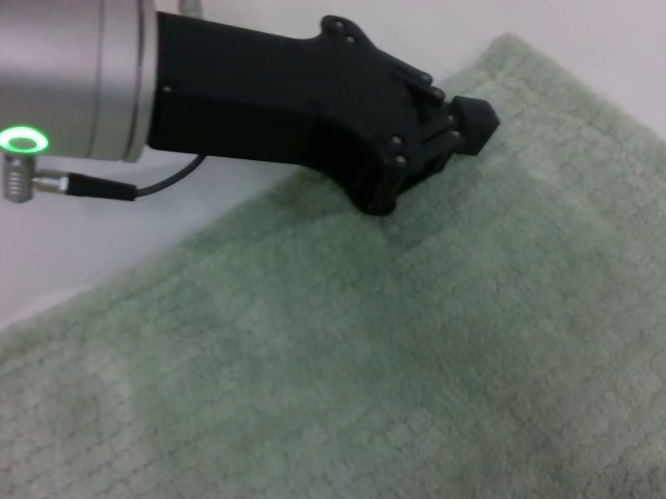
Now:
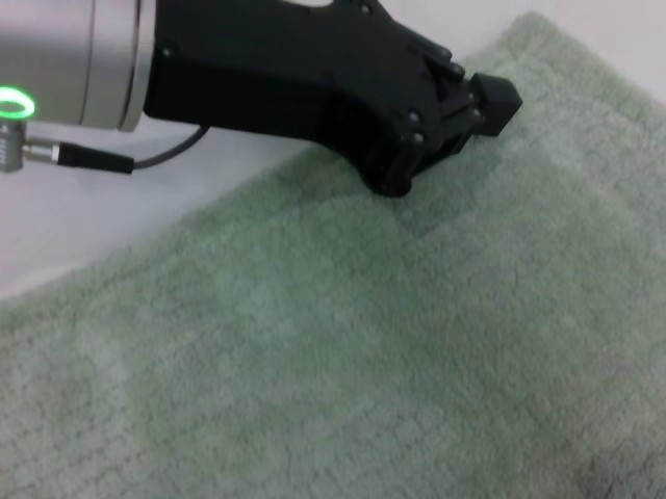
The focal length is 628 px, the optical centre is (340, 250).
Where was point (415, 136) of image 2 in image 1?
[398, 159]
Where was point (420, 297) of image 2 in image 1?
[408, 308]
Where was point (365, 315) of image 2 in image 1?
[356, 326]
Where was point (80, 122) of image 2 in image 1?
[88, 155]
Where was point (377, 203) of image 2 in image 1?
[365, 219]
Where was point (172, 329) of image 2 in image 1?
[174, 345]
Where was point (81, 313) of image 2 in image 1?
[88, 333]
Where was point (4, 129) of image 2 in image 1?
[16, 163]
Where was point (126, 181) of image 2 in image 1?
[129, 207]
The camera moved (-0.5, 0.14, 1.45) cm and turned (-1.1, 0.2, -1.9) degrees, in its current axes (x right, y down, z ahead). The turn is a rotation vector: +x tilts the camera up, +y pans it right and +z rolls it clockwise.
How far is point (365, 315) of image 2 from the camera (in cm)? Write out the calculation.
Same point in image 1: (356, 326)
Lens distortion: small
With the camera's turn undone = (356, 326) rotated by (1.1, -0.2, 1.9) degrees = (351, 314)
Shift in x = 351 − 365 = -14 px
Pixels from centre = 351 − 340 = 11 px
Depth = (focal length × move right − pixels from centre × move ahead) ÷ shift = (628 × (-0.5) − 11 × 1.45) ÷ (-14) = (-314 − 15.95) ÷ (-14) = -329.95 ÷ (-14) = 23.6 cm
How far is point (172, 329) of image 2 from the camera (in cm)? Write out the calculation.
Same point in image 1: (174, 345)
Lens distortion: small
With the camera's turn undone = (174, 345) rotated by (1.1, -0.2, 1.9) degrees = (169, 327)
Shift in x = 169 − 172 = -3 px, too small to triangulate
Depth ≈ 23.3 cm
